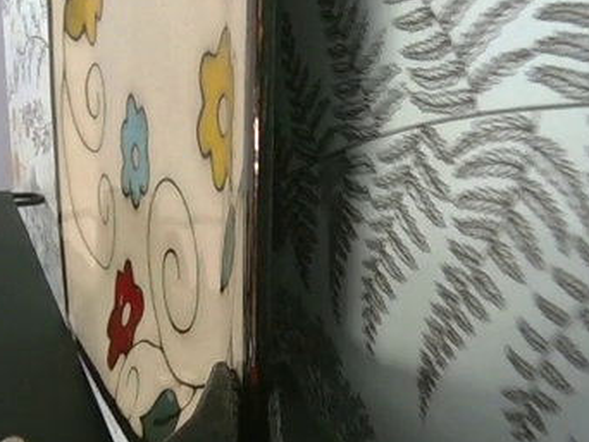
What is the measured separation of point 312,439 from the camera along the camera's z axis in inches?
3.77

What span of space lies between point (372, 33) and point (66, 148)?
199mm

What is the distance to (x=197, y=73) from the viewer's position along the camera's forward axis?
16.8 cm

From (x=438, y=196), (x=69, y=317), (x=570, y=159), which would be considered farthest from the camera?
(x=69, y=317)

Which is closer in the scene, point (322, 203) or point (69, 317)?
point (322, 203)

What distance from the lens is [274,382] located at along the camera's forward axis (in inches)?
4.96

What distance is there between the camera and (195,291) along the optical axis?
0.176 m

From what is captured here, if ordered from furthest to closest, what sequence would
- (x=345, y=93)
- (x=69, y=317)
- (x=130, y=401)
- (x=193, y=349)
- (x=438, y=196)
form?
(x=69, y=317)
(x=130, y=401)
(x=193, y=349)
(x=345, y=93)
(x=438, y=196)

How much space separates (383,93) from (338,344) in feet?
0.173

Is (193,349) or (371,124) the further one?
(193,349)

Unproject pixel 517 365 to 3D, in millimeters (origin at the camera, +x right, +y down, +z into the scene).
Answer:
(34, 22, 102)

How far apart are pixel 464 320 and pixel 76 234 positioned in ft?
0.695

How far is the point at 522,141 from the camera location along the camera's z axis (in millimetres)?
99

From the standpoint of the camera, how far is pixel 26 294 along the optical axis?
31.3 cm

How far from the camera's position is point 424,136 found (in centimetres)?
11.7

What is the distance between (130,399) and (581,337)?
168 millimetres

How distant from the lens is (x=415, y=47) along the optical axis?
0.118 metres

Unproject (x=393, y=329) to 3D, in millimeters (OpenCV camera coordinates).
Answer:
(19, 21, 128)

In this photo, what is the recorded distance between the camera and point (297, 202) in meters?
0.155

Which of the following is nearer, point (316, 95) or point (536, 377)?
point (536, 377)

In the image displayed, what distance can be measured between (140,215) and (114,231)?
0.096ft

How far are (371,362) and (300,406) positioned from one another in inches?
1.06

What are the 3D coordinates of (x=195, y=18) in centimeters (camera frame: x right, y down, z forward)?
(-2.4, -4.9, 16.7)
